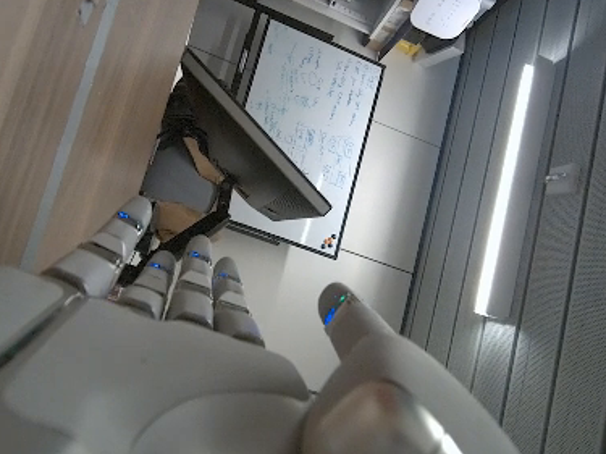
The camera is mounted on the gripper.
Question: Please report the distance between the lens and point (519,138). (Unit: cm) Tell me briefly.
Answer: The camera sees point (519,138) at a depth of 191.2 cm.

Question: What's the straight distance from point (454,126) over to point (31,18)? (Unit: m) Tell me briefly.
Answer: Going straight from point (454,126) to point (31,18) covers 2.799 m.

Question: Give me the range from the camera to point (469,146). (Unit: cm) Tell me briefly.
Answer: The range from the camera to point (469,146) is 245.9 cm.

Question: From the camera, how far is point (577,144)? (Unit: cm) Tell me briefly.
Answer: The distance between the lens and point (577,144) is 175.9 cm.

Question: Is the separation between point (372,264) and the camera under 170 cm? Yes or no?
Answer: No

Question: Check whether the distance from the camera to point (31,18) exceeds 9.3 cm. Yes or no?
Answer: Yes

